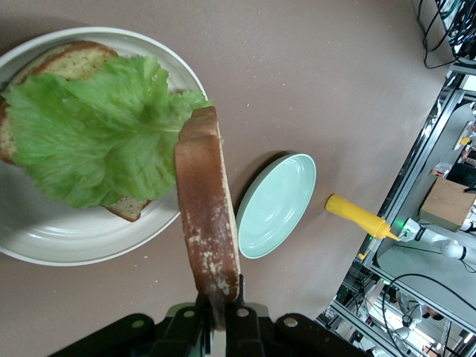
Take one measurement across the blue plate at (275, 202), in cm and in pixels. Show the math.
True size: about 20.1 cm
Edges: (242, 254), (305, 154)
Size in the image = sqrt((305 - 242)^2 + (254 - 154)^2) = 118 px
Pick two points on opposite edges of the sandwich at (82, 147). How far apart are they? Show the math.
True size: about 11.3 cm
Edges: (60, 199), (123, 58)
Size in the image = sqrt((123 - 60)^2 + (199 - 58)^2) = 154 px
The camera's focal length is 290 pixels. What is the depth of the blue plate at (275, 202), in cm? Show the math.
Depth = focal length * true size / size in the image = 290 * 20.1 / 118 = 49.4 cm
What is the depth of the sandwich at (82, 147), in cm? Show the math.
Depth = focal length * true size / size in the image = 290 * 11.3 / 154 = 21.3 cm
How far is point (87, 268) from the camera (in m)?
0.297
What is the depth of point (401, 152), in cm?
114.6
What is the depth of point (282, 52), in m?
0.367
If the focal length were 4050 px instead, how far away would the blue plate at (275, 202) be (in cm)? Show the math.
Depth = focal length * true size / size in the image = 4050 * 20.1 / 118 = 689.9 cm
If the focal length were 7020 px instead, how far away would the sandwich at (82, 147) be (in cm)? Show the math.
Depth = focal length * true size / size in the image = 7020 * 11.3 / 154 = 515.1 cm
